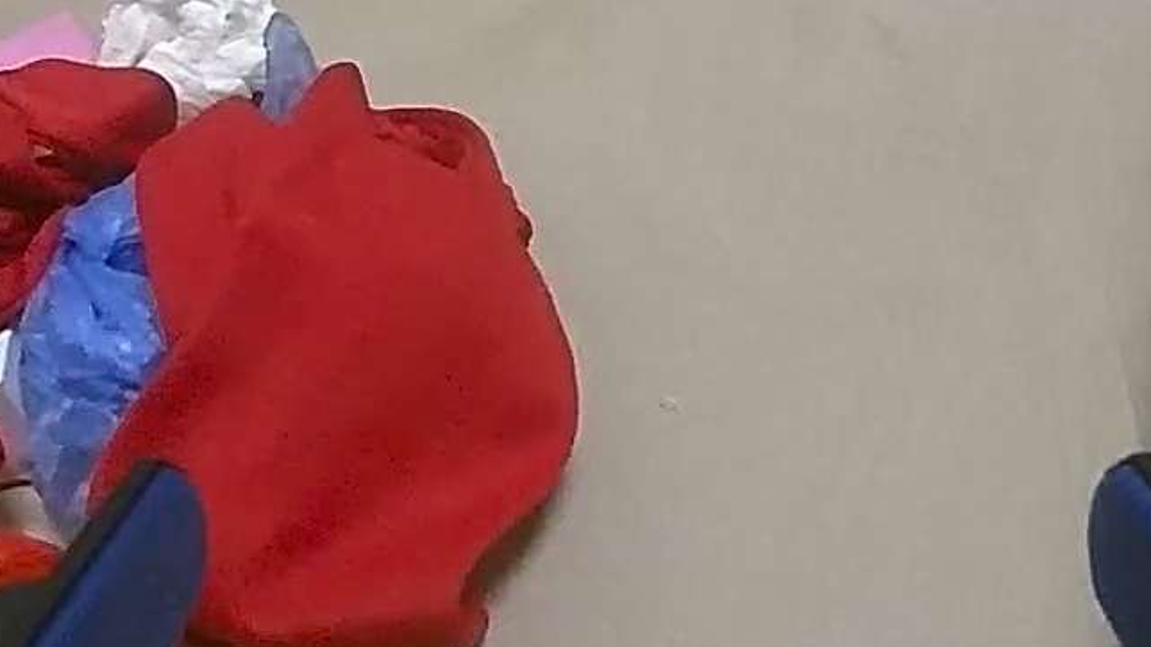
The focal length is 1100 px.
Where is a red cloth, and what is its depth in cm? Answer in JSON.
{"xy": [361, 399], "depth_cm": 17.2}
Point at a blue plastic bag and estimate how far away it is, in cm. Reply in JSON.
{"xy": [93, 342], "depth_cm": 19.5}
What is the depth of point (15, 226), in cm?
21.6
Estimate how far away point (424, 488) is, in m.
0.175
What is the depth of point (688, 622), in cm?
18.1
